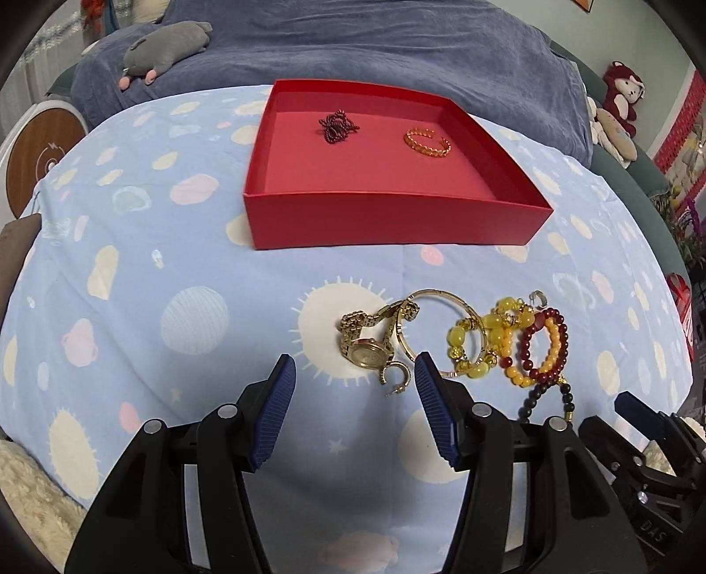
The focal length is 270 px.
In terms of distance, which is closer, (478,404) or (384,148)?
(478,404)

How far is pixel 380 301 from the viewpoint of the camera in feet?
0.563

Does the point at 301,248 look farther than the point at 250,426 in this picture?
Yes

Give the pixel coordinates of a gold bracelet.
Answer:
(426, 142)

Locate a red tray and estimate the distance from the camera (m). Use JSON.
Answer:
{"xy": [397, 220], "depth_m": 0.174}

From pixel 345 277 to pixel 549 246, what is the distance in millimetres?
226

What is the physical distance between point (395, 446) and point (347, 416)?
3.1cm

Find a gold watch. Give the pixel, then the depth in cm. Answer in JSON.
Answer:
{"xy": [371, 349], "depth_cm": 14.1}

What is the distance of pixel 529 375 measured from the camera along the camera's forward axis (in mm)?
151

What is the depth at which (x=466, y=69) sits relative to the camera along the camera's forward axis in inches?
32.13

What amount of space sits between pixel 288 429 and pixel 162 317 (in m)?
0.105

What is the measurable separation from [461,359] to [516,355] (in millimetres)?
49

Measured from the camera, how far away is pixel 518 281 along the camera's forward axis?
0.654ft

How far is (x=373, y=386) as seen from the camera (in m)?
0.143

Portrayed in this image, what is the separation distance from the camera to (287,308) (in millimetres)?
160

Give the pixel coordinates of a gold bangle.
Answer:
(441,304)

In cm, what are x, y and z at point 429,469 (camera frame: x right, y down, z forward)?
(4.1, 10.0, 12.0)

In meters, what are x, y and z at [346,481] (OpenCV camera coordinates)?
(-0.004, 0.099, 0.113)

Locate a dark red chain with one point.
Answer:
(337, 126)

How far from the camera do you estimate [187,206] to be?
0.191m

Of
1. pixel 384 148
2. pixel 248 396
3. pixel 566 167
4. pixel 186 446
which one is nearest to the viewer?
pixel 186 446

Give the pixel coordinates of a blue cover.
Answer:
(353,44)

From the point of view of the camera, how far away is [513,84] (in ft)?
2.692
